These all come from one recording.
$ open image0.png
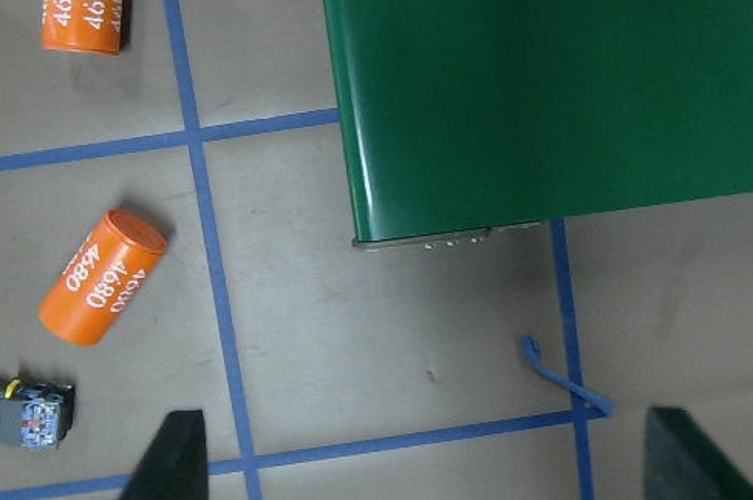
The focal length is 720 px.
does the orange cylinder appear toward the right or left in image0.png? Left.
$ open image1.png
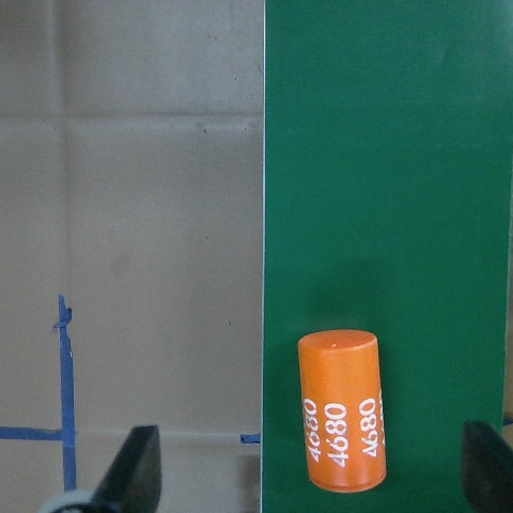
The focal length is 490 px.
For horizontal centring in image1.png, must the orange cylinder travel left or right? Left.
